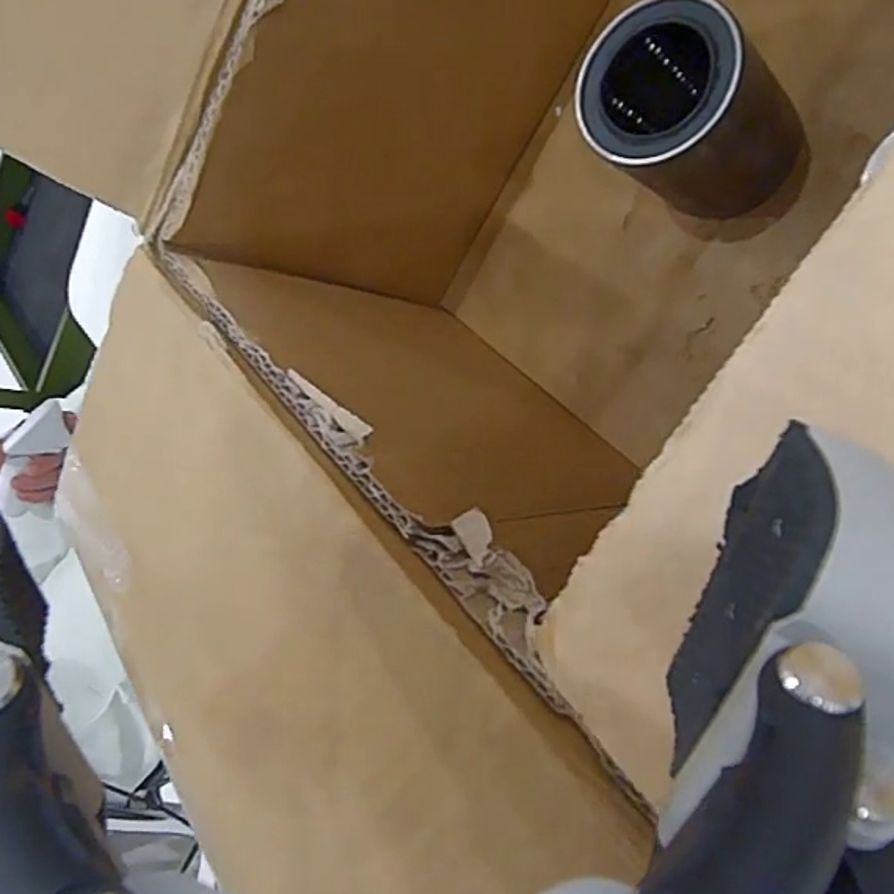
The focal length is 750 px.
1. In which horizontal direction must the dark cylinder be translated to be centred in the frame?
left
2. Is the dark cylinder over 8 centimeters wide? (Y/N)
N.
